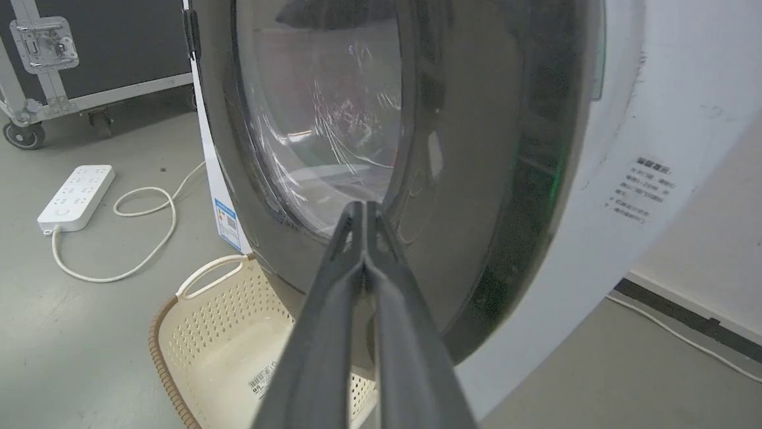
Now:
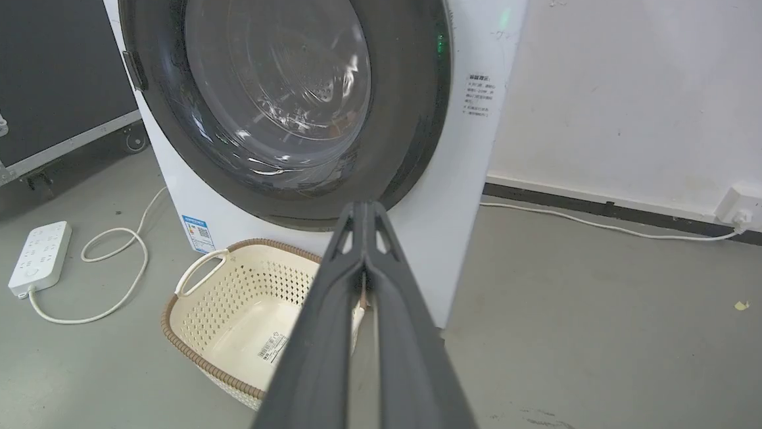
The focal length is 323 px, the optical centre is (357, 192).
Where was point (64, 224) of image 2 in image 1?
[108, 169]
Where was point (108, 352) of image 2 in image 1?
[103, 323]
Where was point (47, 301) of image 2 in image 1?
[67, 246]
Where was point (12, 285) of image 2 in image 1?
[41, 219]
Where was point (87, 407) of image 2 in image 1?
[63, 381]
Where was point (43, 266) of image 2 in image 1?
[75, 208]
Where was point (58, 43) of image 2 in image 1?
out of view
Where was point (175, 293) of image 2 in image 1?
[177, 294]
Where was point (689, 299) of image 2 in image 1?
out of view
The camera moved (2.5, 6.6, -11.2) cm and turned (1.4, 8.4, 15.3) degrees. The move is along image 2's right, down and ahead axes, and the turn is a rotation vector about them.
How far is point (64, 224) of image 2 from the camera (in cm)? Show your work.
In image 1: (108, 169)
Lens distortion: too large to triangulate
Depth ≈ 88.5 cm
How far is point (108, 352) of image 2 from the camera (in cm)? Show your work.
In image 1: (103, 323)
Lens distortion: too large to triangulate
Depth ≈ 60.3 cm
